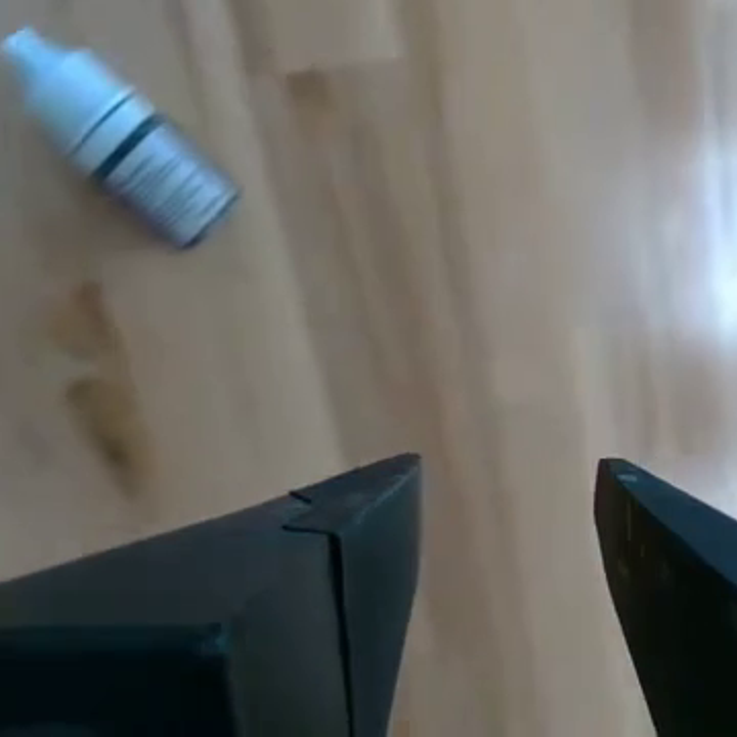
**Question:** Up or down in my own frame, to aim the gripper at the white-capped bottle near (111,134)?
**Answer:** up

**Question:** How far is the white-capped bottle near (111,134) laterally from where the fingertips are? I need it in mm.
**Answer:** 78 mm left

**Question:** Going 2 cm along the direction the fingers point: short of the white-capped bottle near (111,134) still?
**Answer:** yes

